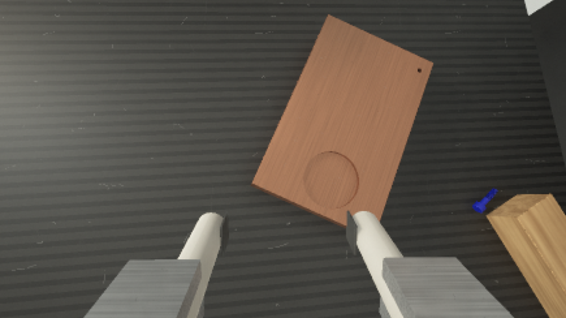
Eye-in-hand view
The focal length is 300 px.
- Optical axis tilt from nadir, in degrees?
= 11
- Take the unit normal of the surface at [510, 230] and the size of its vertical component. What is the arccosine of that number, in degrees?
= 90
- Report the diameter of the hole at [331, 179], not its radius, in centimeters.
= 5.4
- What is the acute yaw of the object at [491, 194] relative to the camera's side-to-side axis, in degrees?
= 40
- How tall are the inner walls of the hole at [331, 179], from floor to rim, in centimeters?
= 0.5
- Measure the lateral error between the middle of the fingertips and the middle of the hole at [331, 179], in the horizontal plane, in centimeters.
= 7.0
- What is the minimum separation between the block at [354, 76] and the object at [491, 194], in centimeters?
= 11.0
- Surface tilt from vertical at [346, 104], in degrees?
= 90
